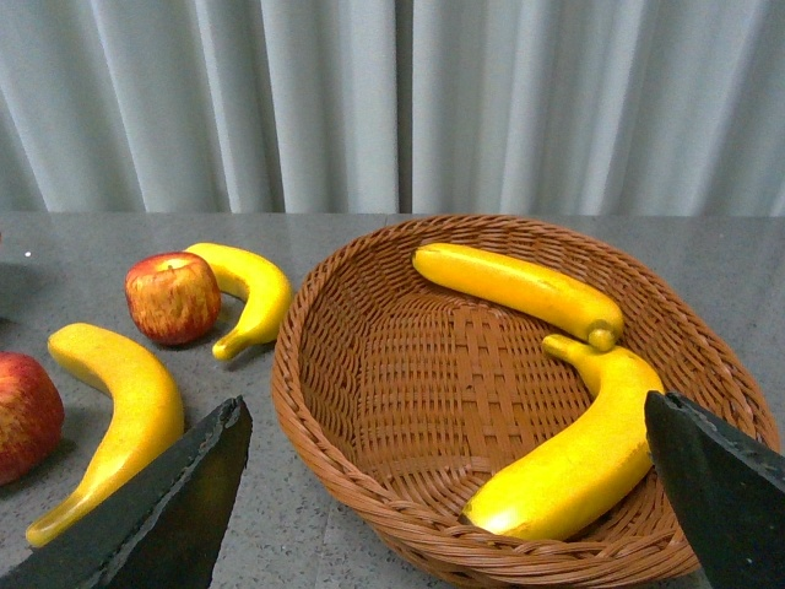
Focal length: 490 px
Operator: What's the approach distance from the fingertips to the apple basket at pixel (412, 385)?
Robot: 18.1 centimetres
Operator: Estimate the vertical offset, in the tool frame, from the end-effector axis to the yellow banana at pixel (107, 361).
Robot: 12.8 centimetres down
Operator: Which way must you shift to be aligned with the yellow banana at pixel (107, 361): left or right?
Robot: left
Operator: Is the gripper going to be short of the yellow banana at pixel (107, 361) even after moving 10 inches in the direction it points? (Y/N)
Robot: N
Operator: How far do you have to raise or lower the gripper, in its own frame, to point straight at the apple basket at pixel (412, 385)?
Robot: 14.5 centimetres down
